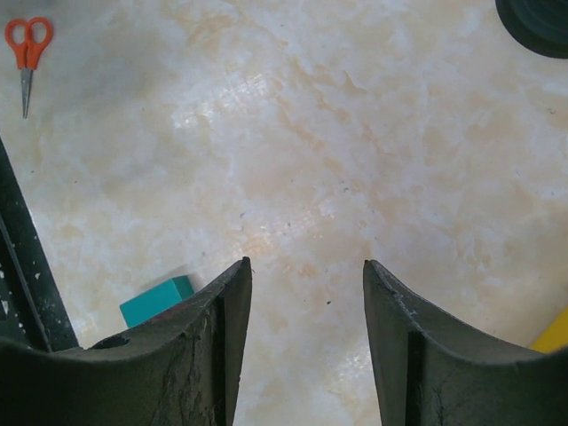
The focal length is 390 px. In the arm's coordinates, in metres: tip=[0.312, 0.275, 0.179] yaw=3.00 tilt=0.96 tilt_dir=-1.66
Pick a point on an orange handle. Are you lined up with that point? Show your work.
Orange handle: at (17, 46)
Going straight down, the gripper lands at: (324, 259)
Error right in the image ≈ -0.281 m
Error up in the image ≈ 0.190 m
Image right, in the arm's axes = (cos(yaw), sin(yaw)) = (cos(3.00), sin(3.00)) = (-0.990, 0.141)
Image up, in the arm's axes = (-sin(yaw), cos(yaw)) = (-0.141, -0.990)
Move = error right × image right + error up × image up = -0.281 × (-0.990, 0.141) + 0.190 × (-0.141, -0.990) = (0.251, -0.228) m
Goal = tip + move = (0.312, 0.275) + (0.251, -0.228) = (0.563, 0.047) m
Distance to move = √(0.251² + (-0.228)²) = 0.339 m
Lined up (within 0.02 m)? 0.339 ≥ 0.02, so no
